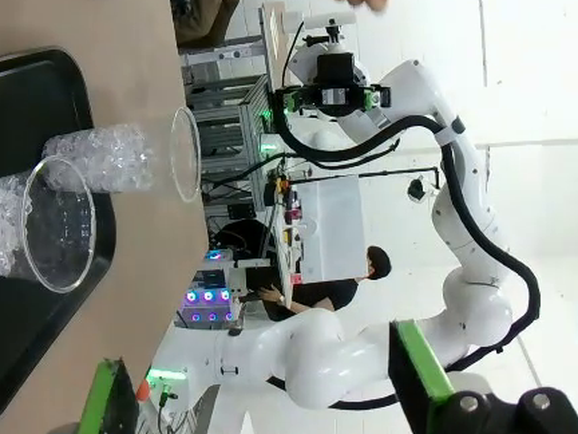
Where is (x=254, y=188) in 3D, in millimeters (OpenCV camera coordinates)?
(-183, -156, 2592)

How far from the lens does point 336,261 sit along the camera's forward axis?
2669 millimetres

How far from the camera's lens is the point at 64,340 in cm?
46.6

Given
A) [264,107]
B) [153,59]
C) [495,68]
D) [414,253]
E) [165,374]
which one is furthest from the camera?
[414,253]

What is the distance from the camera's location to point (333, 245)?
8.892 feet

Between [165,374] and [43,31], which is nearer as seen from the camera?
[43,31]

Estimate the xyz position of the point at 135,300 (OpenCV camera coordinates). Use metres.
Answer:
(-0.218, 0.120, 0.657)

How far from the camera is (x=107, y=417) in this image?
109mm

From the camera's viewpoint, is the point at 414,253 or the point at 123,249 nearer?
the point at 123,249

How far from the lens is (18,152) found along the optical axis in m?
0.398

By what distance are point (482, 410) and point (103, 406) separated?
9.1cm

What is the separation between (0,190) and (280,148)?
237.0 centimetres

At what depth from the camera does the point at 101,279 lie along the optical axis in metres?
0.524

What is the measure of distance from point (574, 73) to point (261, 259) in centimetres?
286.3

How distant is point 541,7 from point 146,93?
11.730ft

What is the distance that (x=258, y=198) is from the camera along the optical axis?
263.1 cm

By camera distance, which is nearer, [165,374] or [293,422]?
[165,374]

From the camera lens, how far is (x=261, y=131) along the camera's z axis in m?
2.678

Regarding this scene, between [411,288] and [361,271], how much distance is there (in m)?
1.664

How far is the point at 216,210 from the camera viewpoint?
114.30 inches

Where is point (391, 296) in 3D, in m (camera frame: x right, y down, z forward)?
(0.891, 0.684, 4.077)

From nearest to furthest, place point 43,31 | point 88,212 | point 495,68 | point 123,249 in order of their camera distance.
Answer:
point 88,212
point 43,31
point 123,249
point 495,68

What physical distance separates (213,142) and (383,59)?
159.1 cm
